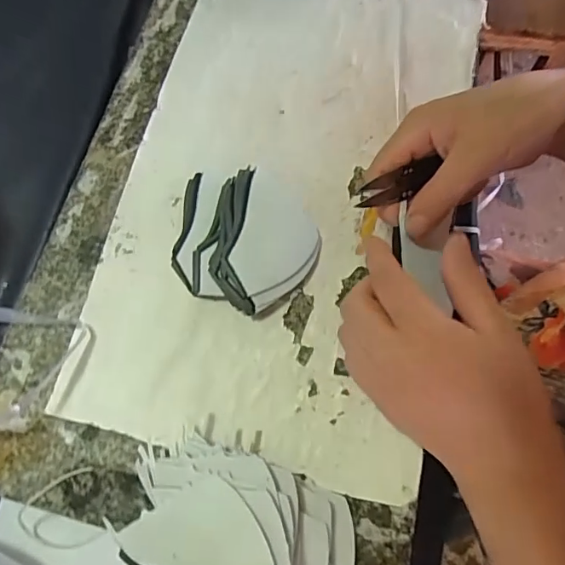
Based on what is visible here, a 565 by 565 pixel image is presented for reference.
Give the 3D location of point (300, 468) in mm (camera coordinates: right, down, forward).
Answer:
(10, 119, 309)

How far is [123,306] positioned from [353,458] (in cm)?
18.9

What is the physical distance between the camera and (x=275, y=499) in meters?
0.264

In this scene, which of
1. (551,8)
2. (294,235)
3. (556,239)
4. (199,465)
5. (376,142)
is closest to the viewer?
(199,465)

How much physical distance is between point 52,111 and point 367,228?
1.007ft

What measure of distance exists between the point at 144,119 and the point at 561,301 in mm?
383

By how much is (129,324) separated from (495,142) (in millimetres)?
265

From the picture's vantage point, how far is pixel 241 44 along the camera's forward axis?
16.50 inches

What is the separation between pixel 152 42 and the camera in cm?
42.6

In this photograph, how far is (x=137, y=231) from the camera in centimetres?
36.3

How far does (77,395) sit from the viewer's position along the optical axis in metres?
0.321

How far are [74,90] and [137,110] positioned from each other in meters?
0.091

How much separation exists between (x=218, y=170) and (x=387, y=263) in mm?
161

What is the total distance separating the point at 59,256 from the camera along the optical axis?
1.167ft

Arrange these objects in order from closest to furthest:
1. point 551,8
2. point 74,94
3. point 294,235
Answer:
1. point 294,235
2. point 74,94
3. point 551,8

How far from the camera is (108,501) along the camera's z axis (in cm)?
29.9

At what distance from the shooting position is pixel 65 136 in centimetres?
42.4

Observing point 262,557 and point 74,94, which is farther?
point 74,94

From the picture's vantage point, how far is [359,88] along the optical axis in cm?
41.1

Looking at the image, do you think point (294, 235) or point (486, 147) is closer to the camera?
point (486, 147)

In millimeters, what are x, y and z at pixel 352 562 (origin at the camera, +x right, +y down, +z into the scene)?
(40, 162, 282)

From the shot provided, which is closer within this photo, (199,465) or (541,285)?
(199,465)

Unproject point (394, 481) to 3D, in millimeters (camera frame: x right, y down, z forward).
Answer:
(69, 124, 306)
